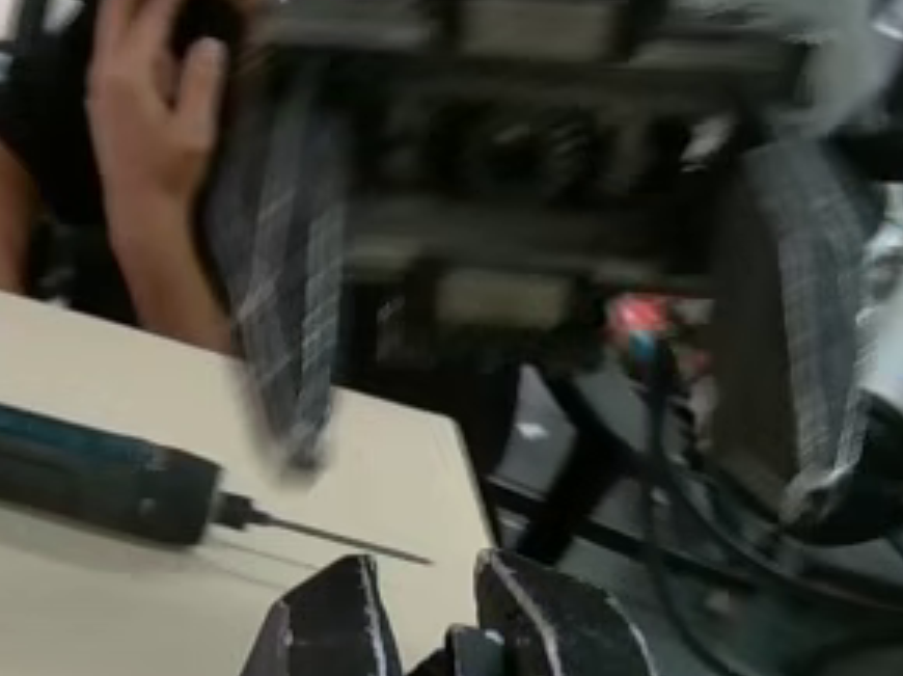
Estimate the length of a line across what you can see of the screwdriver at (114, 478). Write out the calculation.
Physical span ≈ 3.7 cm
Edge pixels: (101, 528), (125, 438)
Apparent span = sqrt((125 - 101)^2 + (528 - 438)^2) = 93 px
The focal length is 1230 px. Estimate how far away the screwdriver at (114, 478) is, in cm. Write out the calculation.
Distance = focal length * physical span / apparent span = 1230 * 3.7 / 93 = 48.9 cm
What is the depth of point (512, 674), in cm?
8.0
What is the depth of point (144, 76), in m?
0.841
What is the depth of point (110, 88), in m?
0.845
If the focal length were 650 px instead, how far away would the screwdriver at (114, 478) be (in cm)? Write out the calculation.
Distance = focal length * physical span / apparent span = 650 * 3.7 / 93 = 25.9 cm
